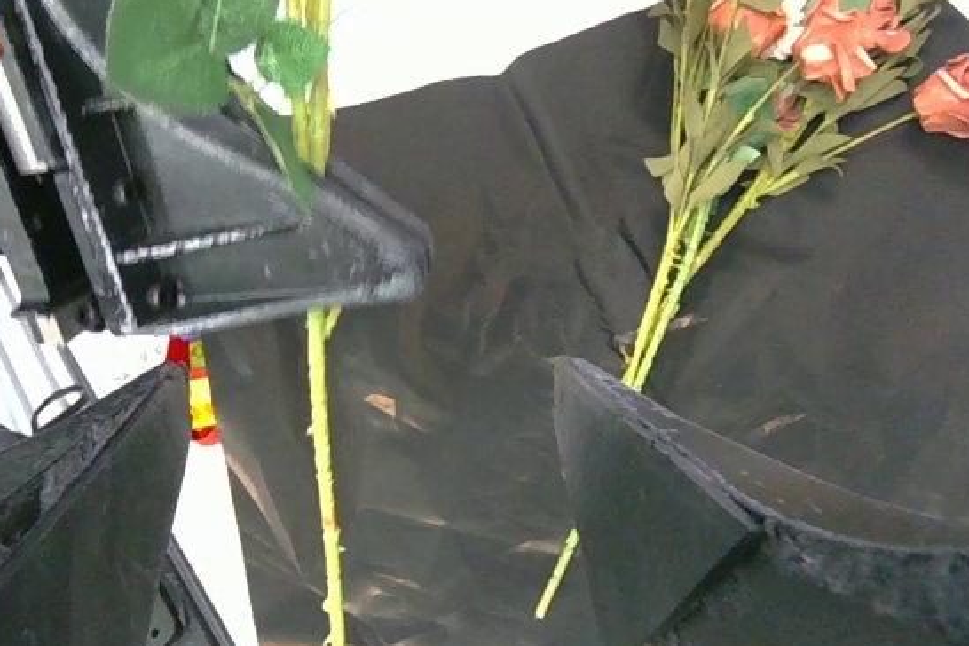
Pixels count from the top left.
What's the approach-axis offset to the black paper seen at (897,354) from the fingertips? Round it. Write numbers in words.
Fourteen centimetres
Give me the side offset to the black paper seen at (897,354), measured from the fingertips. Round it. Write numbers in words.
Right twenty-seven centimetres
